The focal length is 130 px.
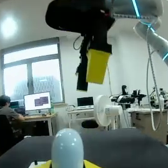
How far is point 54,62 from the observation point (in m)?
3.01

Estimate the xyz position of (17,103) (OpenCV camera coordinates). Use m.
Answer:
(-1.475, 0.405, 2.652)

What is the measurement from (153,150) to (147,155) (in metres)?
0.05

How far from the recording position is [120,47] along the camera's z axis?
293.5cm

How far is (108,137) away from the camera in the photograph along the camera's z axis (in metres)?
0.61

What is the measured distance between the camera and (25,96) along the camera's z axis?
239.7cm

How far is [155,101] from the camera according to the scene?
2075mm

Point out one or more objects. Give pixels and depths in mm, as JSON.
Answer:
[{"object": "case", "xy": [67, 158], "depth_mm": 78}]

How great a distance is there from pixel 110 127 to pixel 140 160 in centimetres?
99.7

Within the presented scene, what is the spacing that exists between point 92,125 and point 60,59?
5.592 ft

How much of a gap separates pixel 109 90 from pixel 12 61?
2.48 meters

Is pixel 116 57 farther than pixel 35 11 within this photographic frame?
Yes

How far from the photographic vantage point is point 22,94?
2890 millimetres

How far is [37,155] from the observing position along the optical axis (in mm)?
426

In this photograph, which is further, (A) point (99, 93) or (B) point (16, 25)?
(A) point (99, 93)

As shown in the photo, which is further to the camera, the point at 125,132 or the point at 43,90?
the point at 43,90

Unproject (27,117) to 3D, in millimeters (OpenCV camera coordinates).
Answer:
(-975, 554, 2080)

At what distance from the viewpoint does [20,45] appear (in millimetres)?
2972
